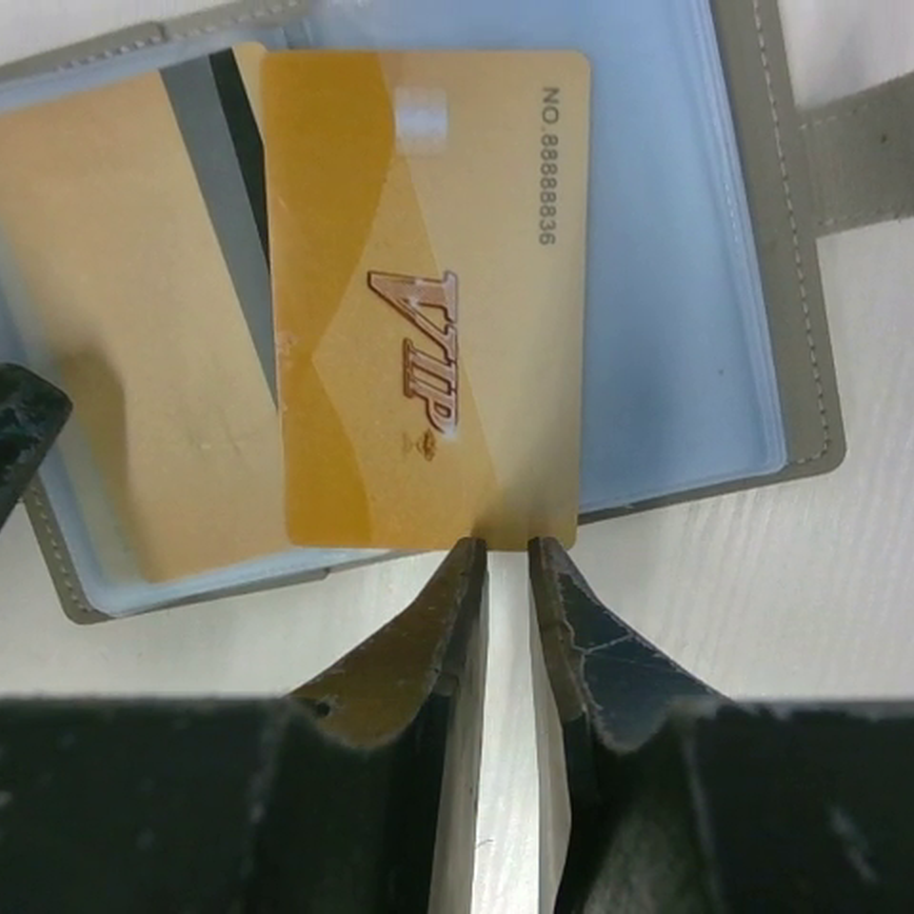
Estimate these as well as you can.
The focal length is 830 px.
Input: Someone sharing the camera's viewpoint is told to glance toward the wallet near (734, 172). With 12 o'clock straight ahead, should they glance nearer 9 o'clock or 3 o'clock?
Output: 3 o'clock
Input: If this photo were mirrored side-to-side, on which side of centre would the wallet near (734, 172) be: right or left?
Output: left
